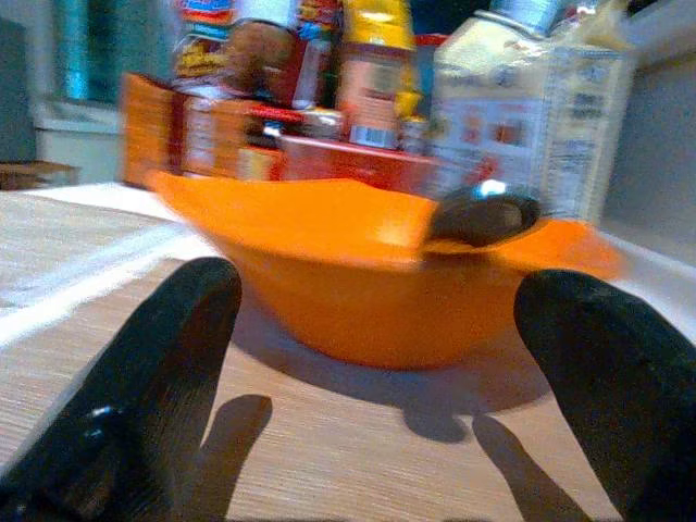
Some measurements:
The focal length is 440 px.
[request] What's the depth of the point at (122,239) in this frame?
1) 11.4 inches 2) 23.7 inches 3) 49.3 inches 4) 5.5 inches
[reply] 1
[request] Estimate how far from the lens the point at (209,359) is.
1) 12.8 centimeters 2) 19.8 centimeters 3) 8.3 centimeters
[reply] 3
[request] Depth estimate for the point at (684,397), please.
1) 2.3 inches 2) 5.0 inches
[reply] 1
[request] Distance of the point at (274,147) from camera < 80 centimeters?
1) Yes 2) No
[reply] 1
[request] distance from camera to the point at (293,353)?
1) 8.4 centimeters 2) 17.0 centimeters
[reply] 2
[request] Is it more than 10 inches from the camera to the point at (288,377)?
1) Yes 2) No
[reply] 2
